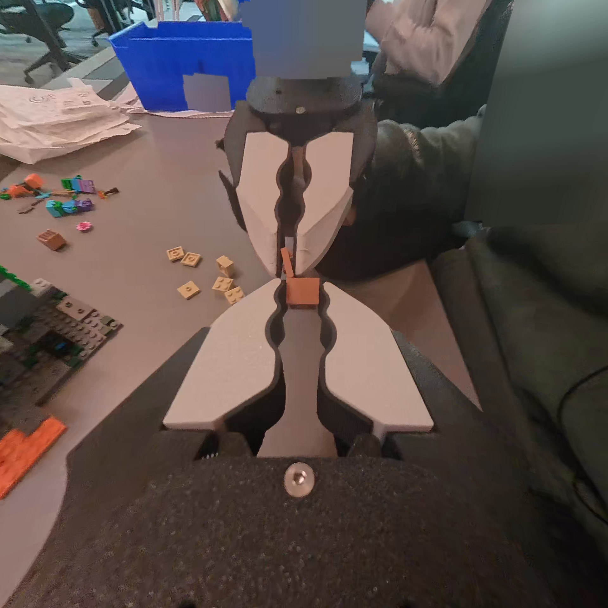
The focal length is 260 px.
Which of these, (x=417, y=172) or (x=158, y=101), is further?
(x=158, y=101)

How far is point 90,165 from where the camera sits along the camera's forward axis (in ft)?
1.282

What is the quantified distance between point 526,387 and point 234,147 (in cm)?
24.9

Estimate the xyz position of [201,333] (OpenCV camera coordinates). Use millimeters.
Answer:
(-36, 10, 91)

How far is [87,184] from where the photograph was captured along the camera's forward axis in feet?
1.121

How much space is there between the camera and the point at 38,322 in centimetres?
23.0

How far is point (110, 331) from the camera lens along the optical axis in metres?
0.228

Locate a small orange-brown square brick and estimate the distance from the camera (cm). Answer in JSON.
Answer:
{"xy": [303, 290], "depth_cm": 12.2}

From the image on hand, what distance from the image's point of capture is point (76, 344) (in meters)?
0.221

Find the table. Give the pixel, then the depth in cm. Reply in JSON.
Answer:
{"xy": [148, 197], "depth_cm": 34.8}

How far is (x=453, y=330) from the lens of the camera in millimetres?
237

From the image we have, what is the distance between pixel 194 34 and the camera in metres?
0.552

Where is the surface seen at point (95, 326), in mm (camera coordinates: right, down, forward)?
(-190, 21, 232)

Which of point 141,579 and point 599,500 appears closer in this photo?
point 141,579

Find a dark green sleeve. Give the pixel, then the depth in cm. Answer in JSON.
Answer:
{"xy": [526, 329], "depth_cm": 18.4}

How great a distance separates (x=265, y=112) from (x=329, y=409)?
0.169m

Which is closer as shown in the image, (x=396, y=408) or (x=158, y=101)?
(x=396, y=408)

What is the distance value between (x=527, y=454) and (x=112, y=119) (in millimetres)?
710

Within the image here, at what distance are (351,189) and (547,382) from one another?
6.97 inches

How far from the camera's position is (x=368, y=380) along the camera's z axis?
7.5 centimetres
